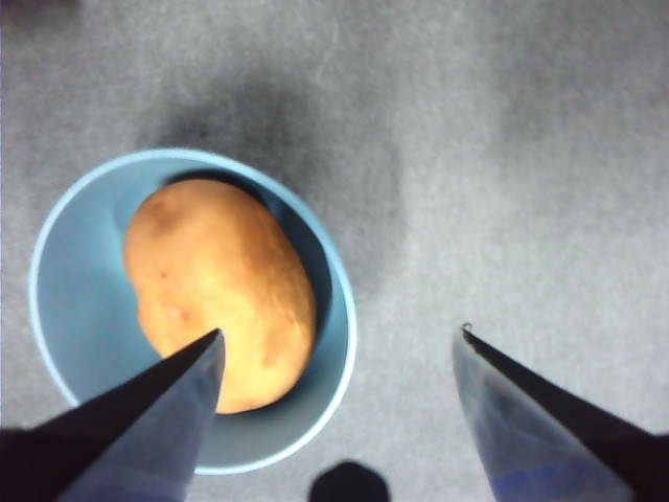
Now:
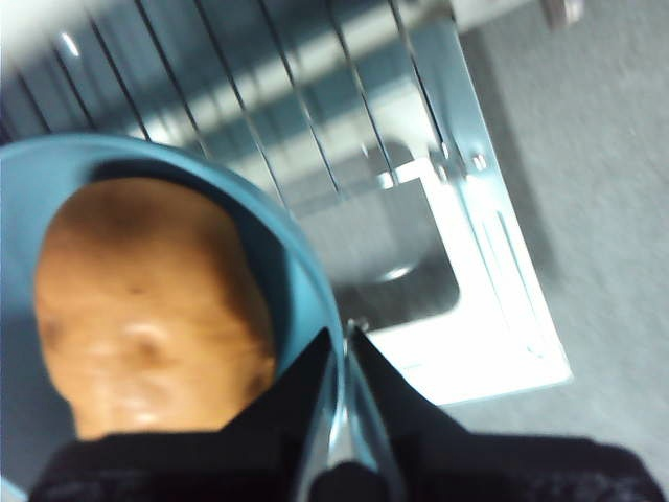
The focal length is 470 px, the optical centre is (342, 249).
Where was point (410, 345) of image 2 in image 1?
out of view
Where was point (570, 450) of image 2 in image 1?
on the gripper
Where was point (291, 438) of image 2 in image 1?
on the gripper
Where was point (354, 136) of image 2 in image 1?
out of view
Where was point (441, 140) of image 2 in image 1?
out of view
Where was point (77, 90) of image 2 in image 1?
out of view
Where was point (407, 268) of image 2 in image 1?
out of view
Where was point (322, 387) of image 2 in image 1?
on the gripper
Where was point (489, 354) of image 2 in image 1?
out of view
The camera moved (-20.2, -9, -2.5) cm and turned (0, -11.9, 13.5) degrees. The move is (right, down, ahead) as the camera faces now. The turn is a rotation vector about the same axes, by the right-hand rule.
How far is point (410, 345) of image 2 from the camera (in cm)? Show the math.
Same point in image 1: out of view, so can't triangulate
Estimated depth ~ 24.2 cm
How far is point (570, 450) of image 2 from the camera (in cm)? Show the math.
Same point in image 1: it moves with the camera, so can't triangulate
Estimated depth ~ 5.7 cm
